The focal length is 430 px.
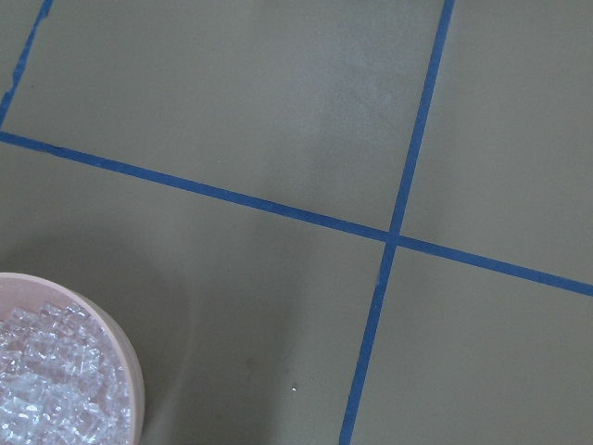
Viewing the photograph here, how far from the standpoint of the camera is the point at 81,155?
16.38 inches

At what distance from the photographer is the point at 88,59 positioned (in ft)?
1.424

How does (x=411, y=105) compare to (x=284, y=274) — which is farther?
(x=411, y=105)

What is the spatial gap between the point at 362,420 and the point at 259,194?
222mm

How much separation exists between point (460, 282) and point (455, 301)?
0.72 inches

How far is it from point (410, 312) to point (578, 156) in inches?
8.76

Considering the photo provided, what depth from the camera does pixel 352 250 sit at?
0.397 metres

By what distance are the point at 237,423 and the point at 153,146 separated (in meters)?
0.268

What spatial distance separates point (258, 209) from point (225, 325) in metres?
0.111

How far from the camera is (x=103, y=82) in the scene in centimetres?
42.9

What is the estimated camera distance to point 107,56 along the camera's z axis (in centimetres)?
43.5

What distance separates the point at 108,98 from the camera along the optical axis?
0.426 m

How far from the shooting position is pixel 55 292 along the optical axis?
0.348 m

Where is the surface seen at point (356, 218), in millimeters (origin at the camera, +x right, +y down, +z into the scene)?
(55, -3, 402)

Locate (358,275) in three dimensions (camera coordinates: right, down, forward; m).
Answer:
(0.055, 0.050, 0.393)

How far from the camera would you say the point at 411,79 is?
42.6cm

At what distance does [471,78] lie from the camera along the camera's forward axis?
42.5 centimetres

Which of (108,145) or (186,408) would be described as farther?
(108,145)

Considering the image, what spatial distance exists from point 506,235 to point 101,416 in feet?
1.246

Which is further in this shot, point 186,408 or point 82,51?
point 82,51

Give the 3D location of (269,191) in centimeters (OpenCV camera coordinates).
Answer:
(-2.7, -2.8, 40.8)
